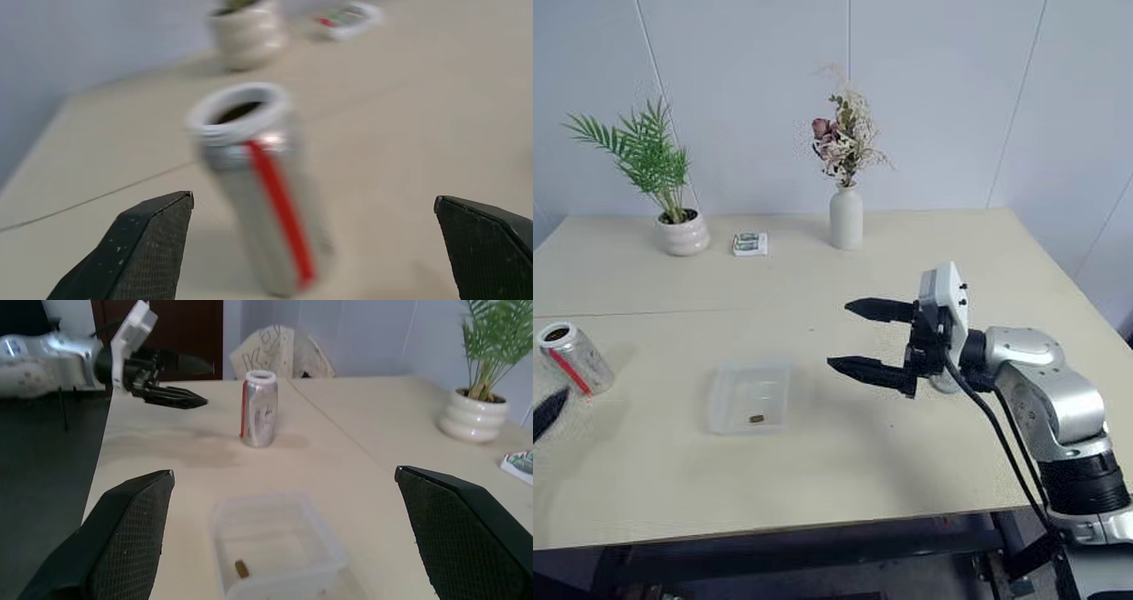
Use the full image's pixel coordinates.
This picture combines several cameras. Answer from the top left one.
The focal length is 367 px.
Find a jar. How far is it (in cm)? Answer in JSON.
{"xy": [258, 188], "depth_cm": 15.4}
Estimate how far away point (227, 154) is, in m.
0.146
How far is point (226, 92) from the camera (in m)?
0.172
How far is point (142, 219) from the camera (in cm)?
7.4
